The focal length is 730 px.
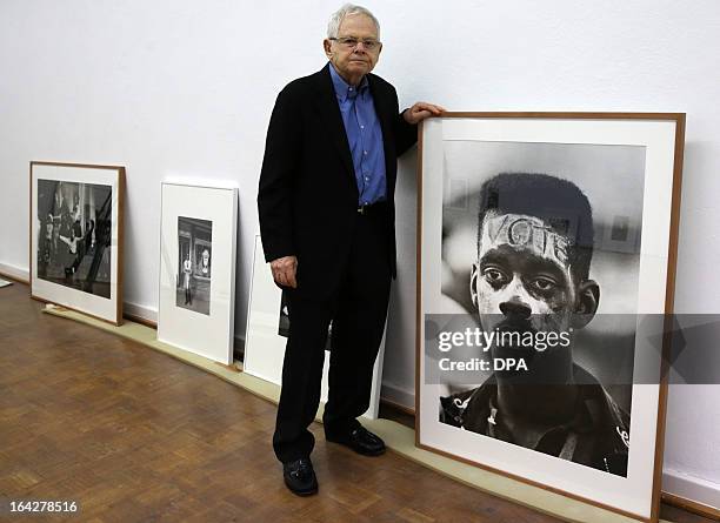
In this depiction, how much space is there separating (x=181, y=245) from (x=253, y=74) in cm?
113

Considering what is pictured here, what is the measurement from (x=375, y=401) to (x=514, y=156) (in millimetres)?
1275

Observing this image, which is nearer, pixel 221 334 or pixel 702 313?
pixel 702 313

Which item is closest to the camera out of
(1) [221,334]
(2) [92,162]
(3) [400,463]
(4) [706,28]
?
(4) [706,28]

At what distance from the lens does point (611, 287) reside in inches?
98.0

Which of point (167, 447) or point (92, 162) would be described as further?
point (92, 162)

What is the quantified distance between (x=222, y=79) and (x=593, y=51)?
217cm

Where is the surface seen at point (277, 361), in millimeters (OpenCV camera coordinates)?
(-422, 509, 3723)

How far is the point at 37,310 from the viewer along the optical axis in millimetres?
5082

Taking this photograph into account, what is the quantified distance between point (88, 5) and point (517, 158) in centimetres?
352

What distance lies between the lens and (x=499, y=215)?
2.75 metres

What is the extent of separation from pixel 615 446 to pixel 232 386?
1975 mm

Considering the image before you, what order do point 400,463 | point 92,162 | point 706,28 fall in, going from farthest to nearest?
point 92,162, point 400,463, point 706,28

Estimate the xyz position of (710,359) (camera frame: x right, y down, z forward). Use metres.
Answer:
(1.17, 0.33, 2.45)

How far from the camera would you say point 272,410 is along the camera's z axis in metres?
3.44

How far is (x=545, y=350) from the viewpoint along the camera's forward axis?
2.66 metres

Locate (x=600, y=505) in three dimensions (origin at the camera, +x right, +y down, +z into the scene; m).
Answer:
(0.83, 0.85, 2.53)

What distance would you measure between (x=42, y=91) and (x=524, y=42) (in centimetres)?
406

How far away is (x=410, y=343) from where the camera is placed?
3336mm

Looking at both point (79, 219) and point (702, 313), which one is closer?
point (702, 313)

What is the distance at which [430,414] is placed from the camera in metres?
2.99

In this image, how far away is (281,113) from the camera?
2635mm

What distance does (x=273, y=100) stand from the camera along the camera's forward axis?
3.73 metres
